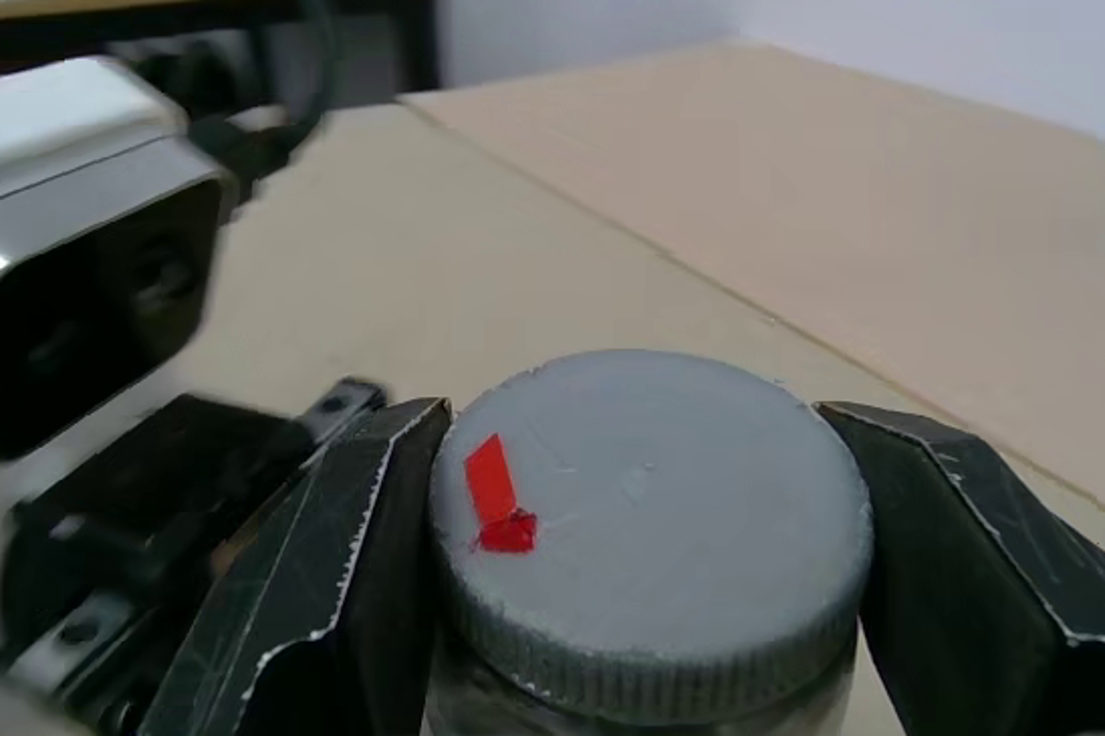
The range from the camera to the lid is 8.0 cm.
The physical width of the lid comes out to 4.2 cm.
